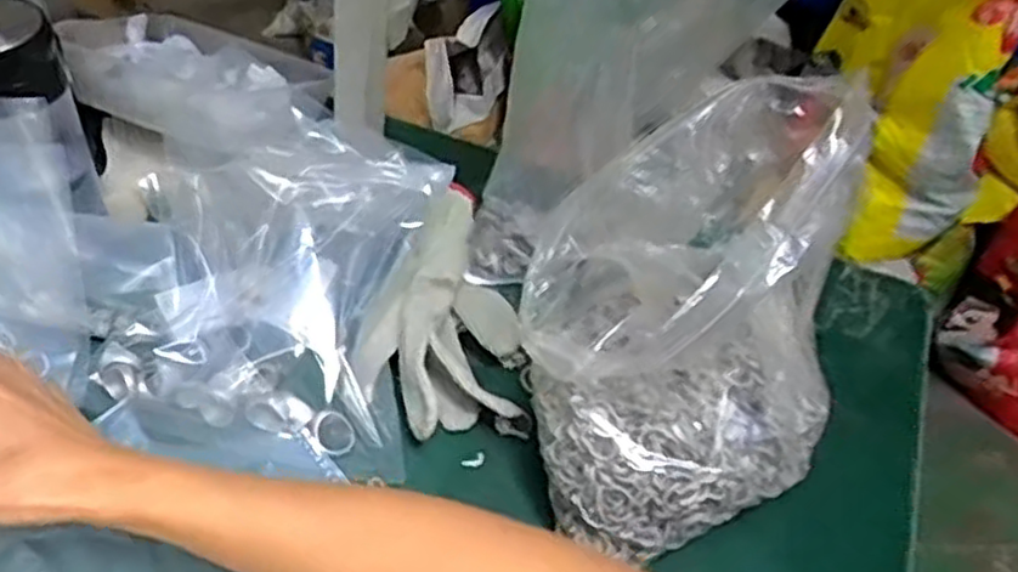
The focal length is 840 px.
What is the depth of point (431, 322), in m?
0.53
